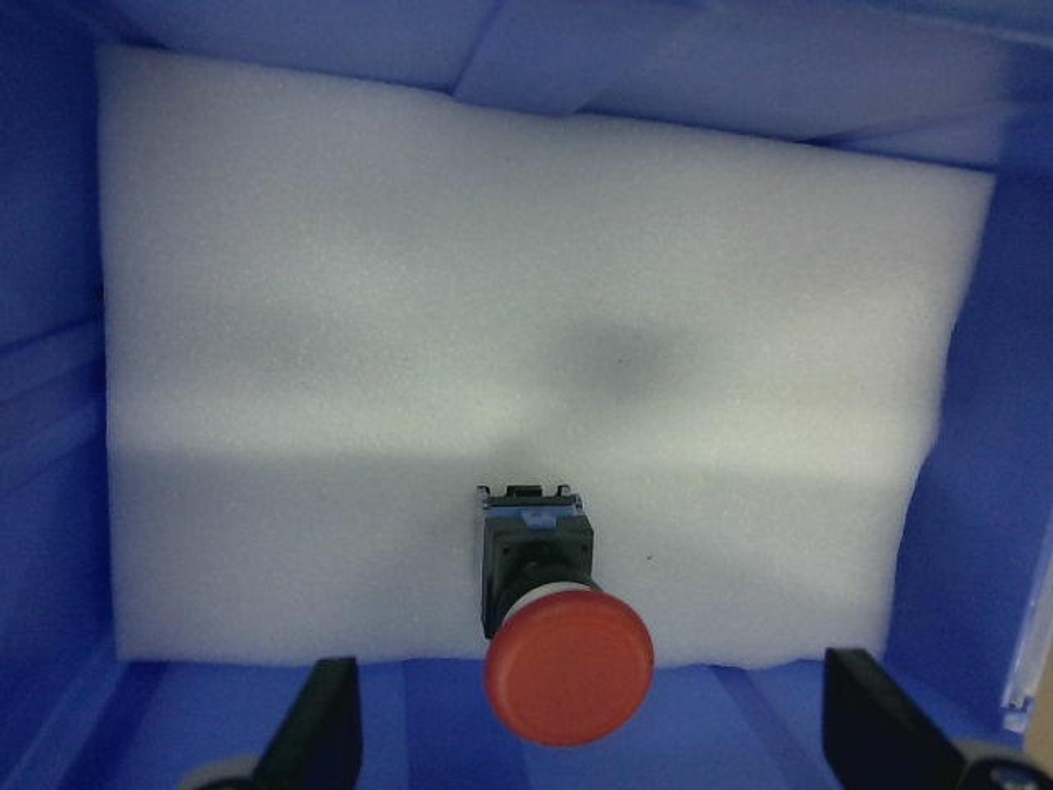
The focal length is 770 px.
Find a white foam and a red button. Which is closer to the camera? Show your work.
White foam: pixel (389, 300), depth ≈ 22.1 cm
Red button: pixel (571, 659), depth ≈ 16.7 cm
Compare the depths: 16.7 < 22.1
Closer: red button
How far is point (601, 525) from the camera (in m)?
0.25
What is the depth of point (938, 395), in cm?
25.6
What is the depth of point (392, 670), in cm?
24.1
